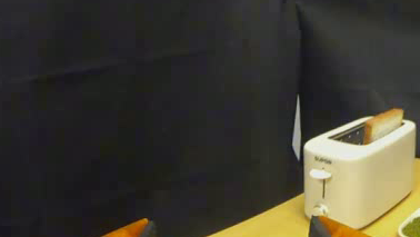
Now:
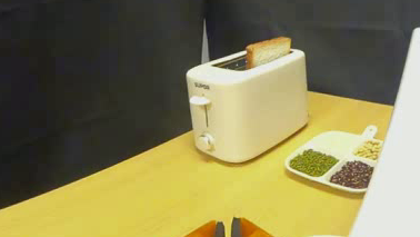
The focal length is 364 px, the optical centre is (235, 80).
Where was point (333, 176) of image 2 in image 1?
out of view
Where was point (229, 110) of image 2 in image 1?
[349, 183]
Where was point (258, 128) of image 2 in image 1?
[372, 199]
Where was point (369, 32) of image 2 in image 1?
out of view
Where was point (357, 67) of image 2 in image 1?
out of view
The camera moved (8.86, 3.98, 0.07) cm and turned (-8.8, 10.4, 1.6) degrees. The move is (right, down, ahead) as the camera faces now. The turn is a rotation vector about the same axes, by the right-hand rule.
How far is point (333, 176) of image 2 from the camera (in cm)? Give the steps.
Match in image 1: out of view, so can't triangulate
Depth by eye ≈ 50.3 cm
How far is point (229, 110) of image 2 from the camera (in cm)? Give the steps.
Match in image 1: (349, 183)
Lens distortion: too large to triangulate
Depth by eye ≈ 54.6 cm
